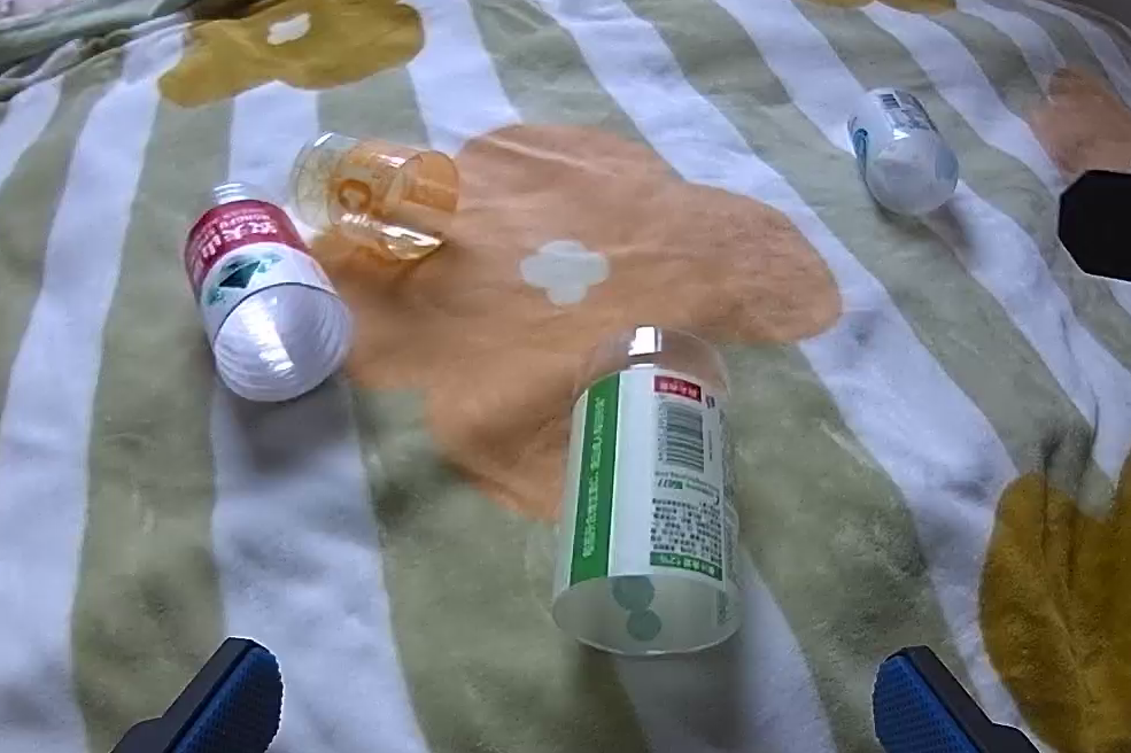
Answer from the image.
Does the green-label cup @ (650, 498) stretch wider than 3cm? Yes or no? yes
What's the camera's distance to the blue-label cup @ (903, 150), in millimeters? Roughly 360mm from the viewpoint.
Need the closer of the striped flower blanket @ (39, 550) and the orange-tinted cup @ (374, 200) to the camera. Should be the striped flower blanket.
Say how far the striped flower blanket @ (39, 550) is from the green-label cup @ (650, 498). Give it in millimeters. 264mm
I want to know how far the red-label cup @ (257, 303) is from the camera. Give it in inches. About 10.2in from the camera.
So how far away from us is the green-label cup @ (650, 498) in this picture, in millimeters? Roughly 213mm.
